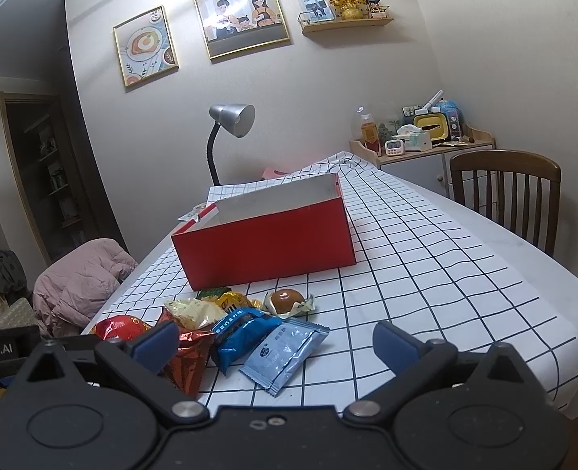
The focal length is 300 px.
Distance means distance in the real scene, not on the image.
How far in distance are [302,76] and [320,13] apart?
1.090ft

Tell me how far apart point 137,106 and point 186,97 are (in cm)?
25.5

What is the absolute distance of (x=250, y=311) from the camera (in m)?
0.332

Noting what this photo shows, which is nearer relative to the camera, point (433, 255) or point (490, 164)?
point (433, 255)

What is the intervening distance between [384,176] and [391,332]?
0.895m

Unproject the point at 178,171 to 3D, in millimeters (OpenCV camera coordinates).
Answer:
(-523, -307, 1343)

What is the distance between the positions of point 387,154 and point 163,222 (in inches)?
43.01

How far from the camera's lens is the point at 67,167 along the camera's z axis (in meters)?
2.321

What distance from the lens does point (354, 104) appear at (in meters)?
1.289

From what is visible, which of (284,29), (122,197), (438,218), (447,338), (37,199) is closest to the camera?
(447,338)

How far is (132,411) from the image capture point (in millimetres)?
48

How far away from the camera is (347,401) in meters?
0.215

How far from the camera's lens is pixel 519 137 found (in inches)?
34.69

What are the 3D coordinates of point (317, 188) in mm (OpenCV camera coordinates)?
(58, -95, 606)

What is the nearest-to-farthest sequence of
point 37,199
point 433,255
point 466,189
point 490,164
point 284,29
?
point 433,255 < point 490,164 < point 466,189 < point 284,29 < point 37,199

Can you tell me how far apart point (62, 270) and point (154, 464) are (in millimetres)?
1346

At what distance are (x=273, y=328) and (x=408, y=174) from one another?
0.957 m

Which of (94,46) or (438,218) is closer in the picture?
(438,218)

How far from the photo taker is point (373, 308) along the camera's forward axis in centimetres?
32.5

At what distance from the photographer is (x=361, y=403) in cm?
5.8

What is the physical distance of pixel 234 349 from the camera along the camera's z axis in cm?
28.7

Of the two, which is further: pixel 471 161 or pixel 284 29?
pixel 284 29

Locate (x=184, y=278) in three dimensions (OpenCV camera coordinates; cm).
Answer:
(-20.7, 8.4, 56.6)
